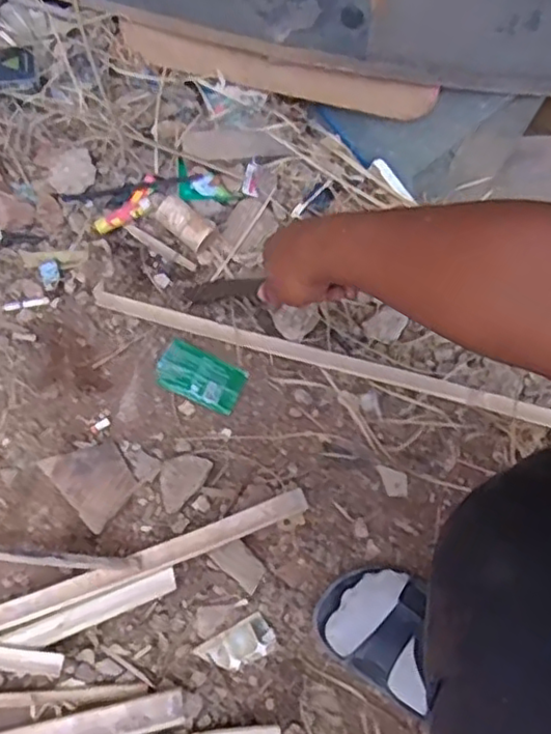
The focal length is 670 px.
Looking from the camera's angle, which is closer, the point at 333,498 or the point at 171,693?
the point at 171,693

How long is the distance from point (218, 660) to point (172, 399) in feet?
0.88

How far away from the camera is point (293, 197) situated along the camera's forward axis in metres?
0.85

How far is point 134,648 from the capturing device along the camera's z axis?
0.65m

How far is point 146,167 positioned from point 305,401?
0.36m

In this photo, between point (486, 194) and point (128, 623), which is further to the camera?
point (486, 194)

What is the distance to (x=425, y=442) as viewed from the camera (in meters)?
0.77

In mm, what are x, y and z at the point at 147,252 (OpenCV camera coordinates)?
(-160, -144, 827)

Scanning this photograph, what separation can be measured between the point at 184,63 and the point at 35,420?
50.5cm

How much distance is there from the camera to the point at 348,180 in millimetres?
843

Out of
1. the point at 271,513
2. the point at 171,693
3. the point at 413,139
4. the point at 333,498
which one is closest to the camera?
the point at 171,693

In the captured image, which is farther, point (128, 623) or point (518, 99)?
point (518, 99)

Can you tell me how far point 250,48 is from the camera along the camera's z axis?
0.80 metres

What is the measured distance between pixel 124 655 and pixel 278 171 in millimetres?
571

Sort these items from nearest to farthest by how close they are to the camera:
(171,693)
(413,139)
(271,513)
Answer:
(171,693), (271,513), (413,139)

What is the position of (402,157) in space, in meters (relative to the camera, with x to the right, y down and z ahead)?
(0.161, -0.268, 0.841)

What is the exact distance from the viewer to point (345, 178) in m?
0.84

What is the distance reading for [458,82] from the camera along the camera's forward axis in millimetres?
733

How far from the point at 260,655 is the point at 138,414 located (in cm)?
27.2

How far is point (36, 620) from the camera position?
2.049 feet

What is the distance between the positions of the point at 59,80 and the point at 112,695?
0.75 meters

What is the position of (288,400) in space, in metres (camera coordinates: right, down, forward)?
(0.015, 0.038, 0.775)

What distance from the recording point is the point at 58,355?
30.44 inches
